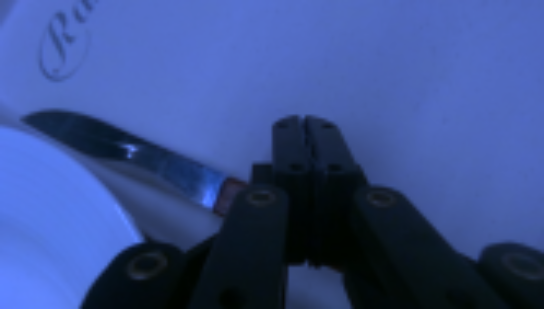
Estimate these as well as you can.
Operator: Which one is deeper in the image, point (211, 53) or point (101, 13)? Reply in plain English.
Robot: Point (101, 13) is deeper.
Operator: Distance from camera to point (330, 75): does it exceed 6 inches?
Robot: no
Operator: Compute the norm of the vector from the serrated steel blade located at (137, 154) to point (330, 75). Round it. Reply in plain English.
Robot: They're about 3 inches apart.
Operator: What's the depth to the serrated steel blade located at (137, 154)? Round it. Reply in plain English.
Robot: Depth: 5 inches.
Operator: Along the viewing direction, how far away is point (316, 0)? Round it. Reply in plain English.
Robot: The camera is 5 inches from point (316, 0).
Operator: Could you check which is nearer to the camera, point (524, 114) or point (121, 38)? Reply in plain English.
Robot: point (524, 114)
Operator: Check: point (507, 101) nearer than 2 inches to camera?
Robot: no
